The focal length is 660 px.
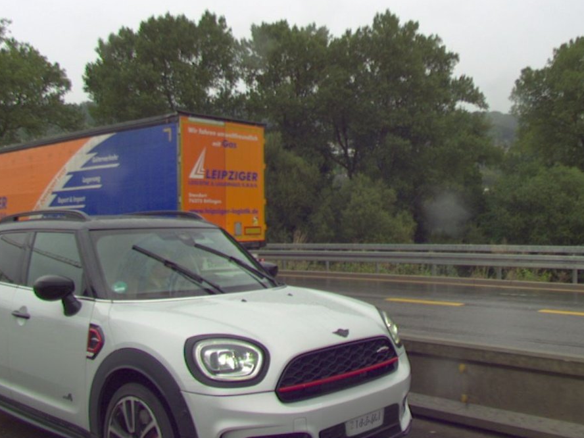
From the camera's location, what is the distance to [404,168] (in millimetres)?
75130

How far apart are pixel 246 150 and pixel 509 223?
202 feet

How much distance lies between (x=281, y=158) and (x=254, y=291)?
10375mm

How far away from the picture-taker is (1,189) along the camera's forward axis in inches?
792

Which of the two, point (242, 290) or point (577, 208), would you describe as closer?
point (242, 290)

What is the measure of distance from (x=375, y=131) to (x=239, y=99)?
16.3m

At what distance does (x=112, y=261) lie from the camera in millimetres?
5815

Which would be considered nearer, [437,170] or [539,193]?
[539,193]

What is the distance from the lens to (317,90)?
70.5 metres

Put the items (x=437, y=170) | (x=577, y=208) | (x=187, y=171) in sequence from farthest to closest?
(x=437, y=170), (x=577, y=208), (x=187, y=171)

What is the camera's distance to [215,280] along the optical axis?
5369mm

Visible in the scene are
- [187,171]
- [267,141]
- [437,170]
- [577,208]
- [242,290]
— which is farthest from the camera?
[437,170]

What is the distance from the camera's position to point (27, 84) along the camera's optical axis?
2516 inches

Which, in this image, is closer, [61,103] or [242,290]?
[242,290]

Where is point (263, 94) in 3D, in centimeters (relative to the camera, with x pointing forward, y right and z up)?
(7511, -317, 1382)

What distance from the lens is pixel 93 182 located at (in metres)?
16.4

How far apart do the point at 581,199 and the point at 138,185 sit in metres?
62.4

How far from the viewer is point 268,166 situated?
48.9ft

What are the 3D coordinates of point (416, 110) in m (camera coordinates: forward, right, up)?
(74.43, 14.30, 12.01)

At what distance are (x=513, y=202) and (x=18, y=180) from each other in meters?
61.7

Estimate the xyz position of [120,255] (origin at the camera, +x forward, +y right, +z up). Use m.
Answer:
(6.03, -1.55, -0.33)

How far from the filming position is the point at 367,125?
7119 cm

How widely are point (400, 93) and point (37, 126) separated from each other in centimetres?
3892
